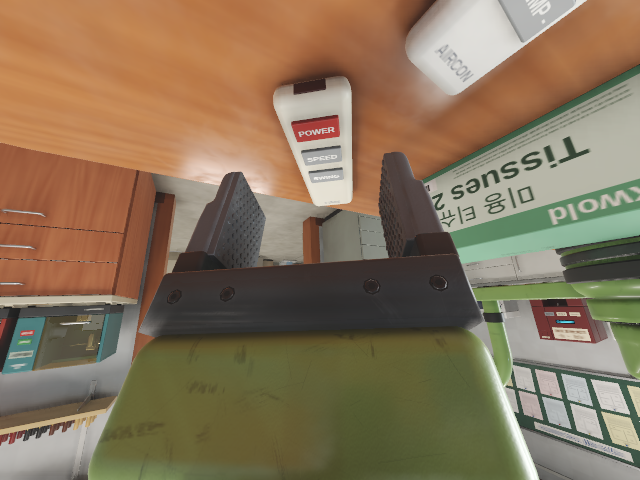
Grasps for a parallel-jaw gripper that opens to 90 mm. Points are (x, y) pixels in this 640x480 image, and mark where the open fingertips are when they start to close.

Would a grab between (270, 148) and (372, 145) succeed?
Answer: Yes

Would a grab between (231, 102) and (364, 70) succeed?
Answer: No

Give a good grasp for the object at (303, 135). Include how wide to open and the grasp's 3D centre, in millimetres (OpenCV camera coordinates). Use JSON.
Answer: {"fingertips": [[288, 162], [362, 153]], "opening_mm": 70, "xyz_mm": [5, -77, 210]}

